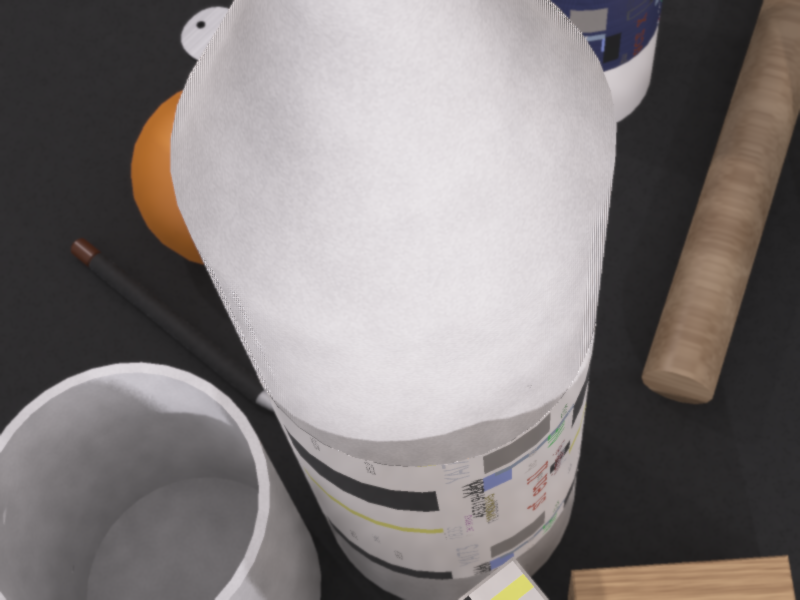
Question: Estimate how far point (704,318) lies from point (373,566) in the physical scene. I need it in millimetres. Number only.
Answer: 142

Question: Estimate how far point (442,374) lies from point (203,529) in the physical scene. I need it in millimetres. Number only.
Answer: 229

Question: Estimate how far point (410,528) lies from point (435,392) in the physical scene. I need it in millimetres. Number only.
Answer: 104

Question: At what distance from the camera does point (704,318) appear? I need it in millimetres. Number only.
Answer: 470

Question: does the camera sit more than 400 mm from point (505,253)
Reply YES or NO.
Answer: NO

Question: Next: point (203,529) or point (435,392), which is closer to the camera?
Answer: point (435,392)

